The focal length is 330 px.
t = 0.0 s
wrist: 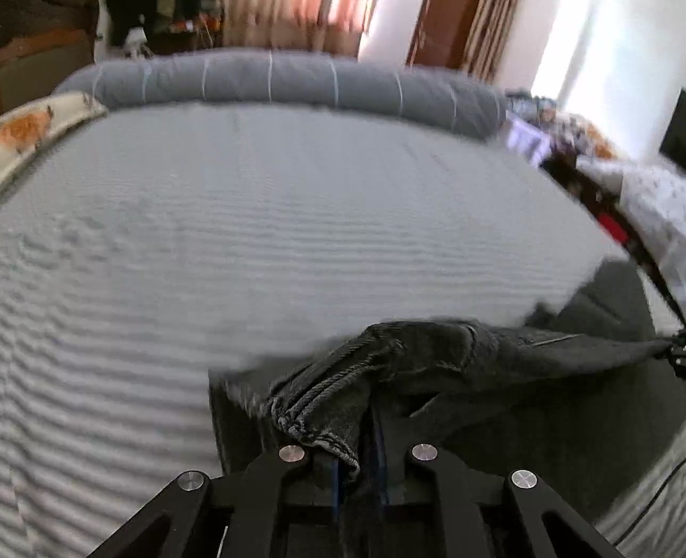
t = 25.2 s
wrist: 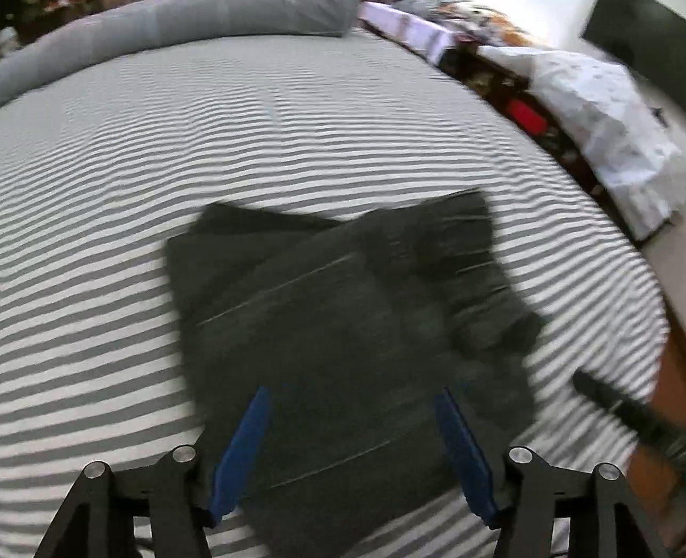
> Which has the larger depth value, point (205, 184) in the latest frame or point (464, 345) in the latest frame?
Point (205, 184) in the latest frame, I'd say.
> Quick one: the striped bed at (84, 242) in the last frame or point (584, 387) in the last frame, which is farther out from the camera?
I think the striped bed at (84, 242) in the last frame.
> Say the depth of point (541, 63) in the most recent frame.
It's 108.5 centimetres away.
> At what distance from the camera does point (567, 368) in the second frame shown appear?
Roughly 25.9 centimetres from the viewpoint.
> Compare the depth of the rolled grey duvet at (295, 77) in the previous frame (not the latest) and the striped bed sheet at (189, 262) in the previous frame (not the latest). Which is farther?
The farther one is the rolled grey duvet.
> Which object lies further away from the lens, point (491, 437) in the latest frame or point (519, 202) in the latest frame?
Point (519, 202) in the latest frame is farther.
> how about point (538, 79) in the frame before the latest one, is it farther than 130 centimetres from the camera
yes
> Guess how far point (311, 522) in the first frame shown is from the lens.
Looks like 6.0 centimetres.
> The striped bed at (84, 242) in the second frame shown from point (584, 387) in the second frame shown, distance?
roughly 41.6 centimetres
